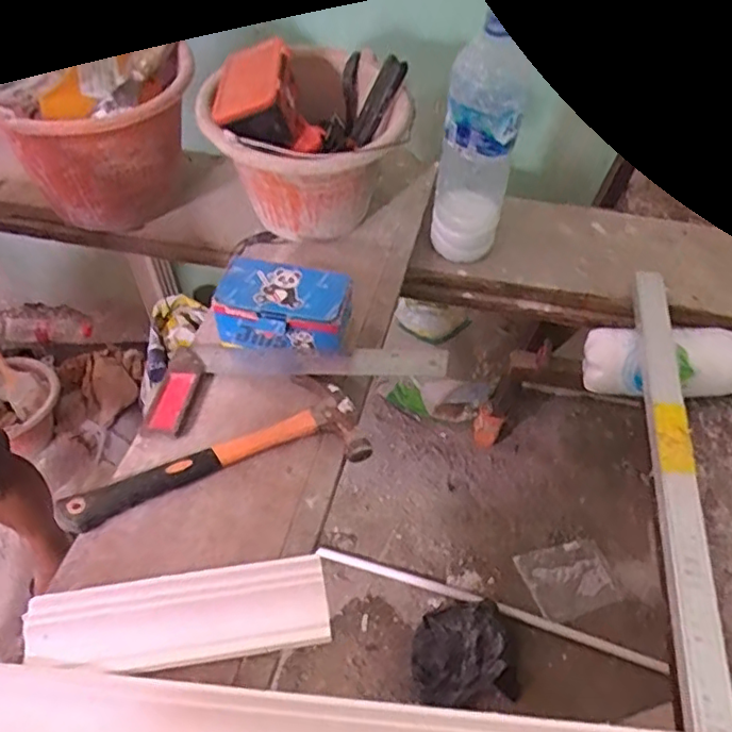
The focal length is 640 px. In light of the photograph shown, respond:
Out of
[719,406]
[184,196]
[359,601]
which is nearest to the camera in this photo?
[719,406]

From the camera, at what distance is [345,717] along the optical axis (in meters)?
0.48

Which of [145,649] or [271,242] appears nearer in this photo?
[145,649]

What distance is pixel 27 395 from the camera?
1.42m

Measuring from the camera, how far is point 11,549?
129.5 centimetres

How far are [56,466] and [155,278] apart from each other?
1.713 feet

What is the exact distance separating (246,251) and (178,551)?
40.7cm

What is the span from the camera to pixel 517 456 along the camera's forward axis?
1592 mm

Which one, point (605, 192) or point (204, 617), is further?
point (605, 192)

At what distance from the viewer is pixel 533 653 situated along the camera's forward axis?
48.96 inches

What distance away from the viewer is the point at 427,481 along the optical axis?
1.53 m

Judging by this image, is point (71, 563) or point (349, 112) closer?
point (71, 563)

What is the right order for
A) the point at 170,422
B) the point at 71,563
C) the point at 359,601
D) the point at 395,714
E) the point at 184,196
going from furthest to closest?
the point at 359,601 → the point at 184,196 → the point at 170,422 → the point at 71,563 → the point at 395,714

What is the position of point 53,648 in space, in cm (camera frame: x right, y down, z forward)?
(-25.1, 22.7, 51.1)

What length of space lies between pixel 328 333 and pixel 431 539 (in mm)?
912

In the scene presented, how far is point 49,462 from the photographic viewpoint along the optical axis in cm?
152.6

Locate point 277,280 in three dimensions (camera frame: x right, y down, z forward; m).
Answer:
(-0.095, -0.091, 0.678)

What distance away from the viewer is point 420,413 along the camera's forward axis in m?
1.64

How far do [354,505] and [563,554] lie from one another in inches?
18.88

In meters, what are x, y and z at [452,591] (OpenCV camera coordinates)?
(0.185, 0.481, 1.358)

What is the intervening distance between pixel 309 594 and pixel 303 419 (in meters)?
0.18

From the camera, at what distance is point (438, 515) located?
1478 millimetres

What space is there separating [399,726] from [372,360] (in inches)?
13.07
